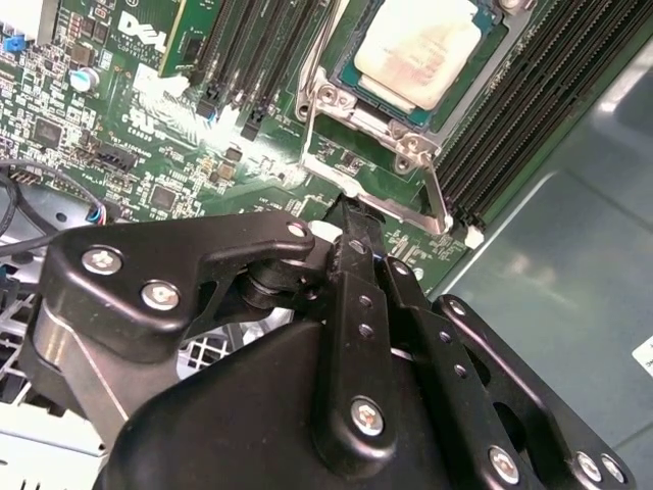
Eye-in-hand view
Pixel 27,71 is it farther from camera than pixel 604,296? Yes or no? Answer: yes
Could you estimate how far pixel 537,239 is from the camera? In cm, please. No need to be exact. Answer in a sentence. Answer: Pixel 537,239 sits about 19 cm away.
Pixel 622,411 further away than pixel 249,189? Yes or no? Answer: no
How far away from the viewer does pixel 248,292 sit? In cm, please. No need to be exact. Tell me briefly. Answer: Around 11 cm.
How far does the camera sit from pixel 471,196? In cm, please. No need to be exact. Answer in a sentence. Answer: I'd say 21 cm.
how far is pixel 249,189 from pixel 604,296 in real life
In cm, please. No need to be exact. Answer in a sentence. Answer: It comes to 16 cm.
